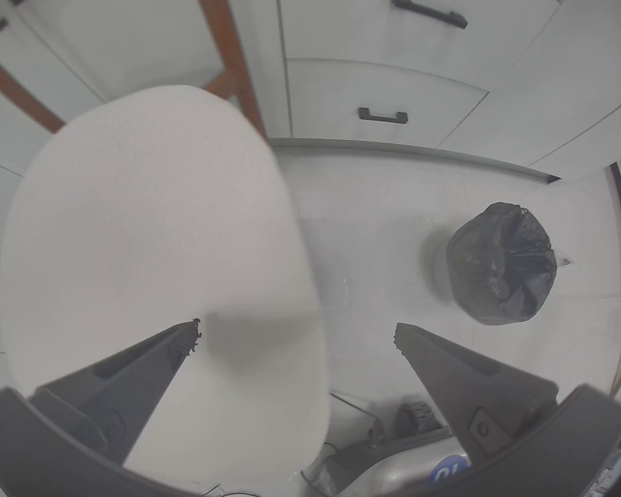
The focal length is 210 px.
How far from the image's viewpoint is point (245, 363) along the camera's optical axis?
0.12 m

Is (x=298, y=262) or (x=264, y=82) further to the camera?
(x=264, y=82)

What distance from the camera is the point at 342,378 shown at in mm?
515

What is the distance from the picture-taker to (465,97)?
0.931 feet

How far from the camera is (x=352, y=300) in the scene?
53.9 centimetres

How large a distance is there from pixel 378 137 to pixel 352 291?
0.39 metres

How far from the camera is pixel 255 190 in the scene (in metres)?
0.14

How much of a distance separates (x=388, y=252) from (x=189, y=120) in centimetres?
53.4

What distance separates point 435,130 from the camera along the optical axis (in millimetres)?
398

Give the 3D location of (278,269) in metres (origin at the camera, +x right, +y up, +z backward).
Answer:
(-0.019, -0.013, -0.128)

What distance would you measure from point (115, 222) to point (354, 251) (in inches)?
19.98

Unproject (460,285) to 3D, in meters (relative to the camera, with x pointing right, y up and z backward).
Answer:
(0.297, -0.079, -0.370)

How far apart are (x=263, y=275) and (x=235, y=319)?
0.03 m

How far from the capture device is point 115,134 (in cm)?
12.6

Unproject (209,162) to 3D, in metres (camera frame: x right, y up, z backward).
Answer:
(-0.072, 0.060, -0.132)

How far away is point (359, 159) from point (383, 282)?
14.05 inches

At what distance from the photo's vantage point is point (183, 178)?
0.13m

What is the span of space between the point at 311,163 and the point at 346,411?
0.71 metres

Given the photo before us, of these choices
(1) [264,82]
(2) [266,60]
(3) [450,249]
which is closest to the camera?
(2) [266,60]

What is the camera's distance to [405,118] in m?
0.36

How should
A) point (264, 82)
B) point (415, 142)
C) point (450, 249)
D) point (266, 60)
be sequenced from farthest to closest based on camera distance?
point (415, 142), point (450, 249), point (264, 82), point (266, 60)

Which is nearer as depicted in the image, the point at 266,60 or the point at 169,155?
the point at 169,155

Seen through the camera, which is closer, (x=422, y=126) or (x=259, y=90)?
(x=259, y=90)
